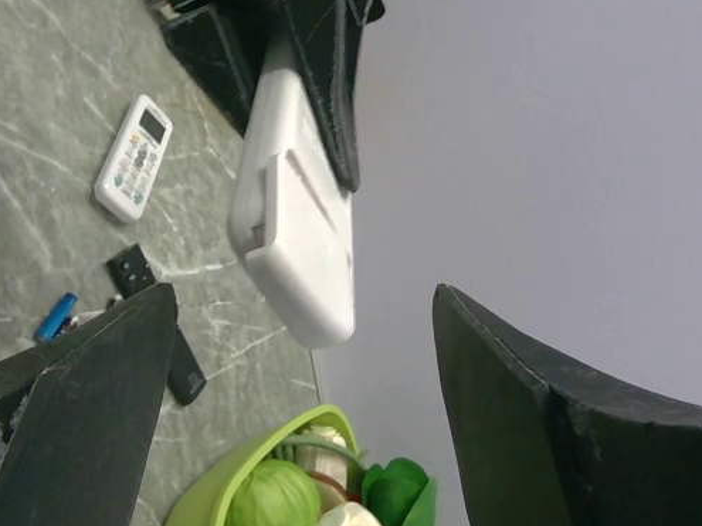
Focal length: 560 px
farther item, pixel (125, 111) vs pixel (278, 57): Pixel (125, 111)
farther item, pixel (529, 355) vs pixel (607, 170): Pixel (607, 170)
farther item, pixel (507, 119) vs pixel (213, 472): Pixel (507, 119)
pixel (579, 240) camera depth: 665 mm
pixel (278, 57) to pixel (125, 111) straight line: 392 mm
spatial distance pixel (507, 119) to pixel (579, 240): 173 mm
